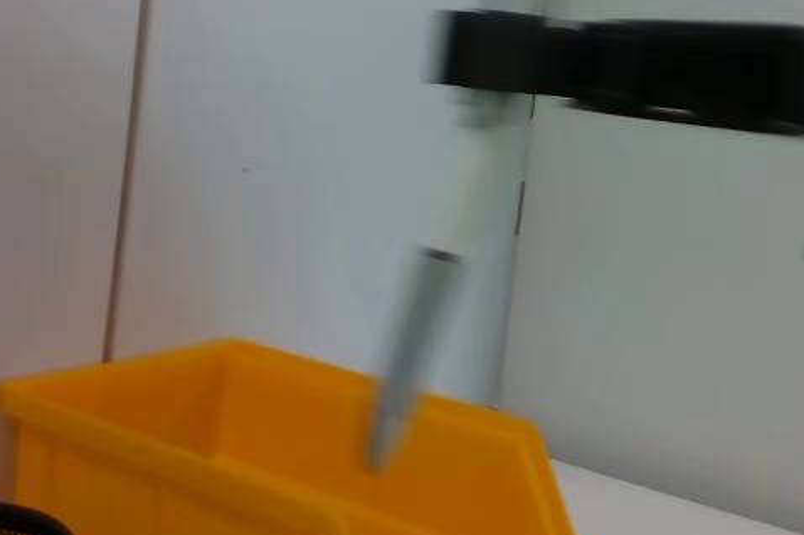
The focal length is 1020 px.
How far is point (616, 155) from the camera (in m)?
0.792
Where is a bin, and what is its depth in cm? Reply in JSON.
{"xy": [152, 492], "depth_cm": 38.4}
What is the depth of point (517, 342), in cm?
83.3
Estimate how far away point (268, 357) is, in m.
0.526
